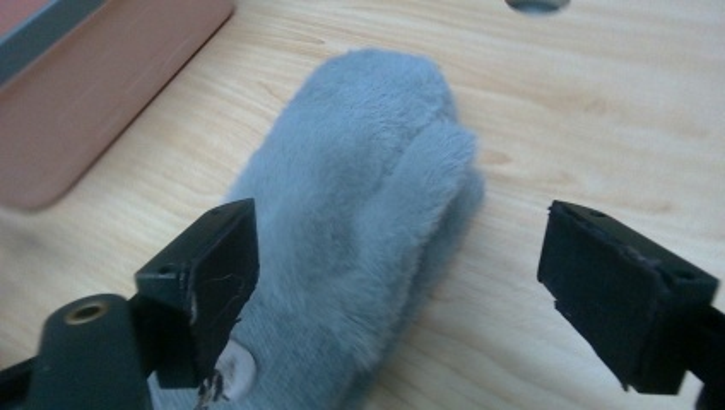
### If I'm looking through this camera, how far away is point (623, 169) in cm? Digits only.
20.9

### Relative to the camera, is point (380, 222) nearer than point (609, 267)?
no

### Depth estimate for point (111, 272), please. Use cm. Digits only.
21.7

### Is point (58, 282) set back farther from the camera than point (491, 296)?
yes

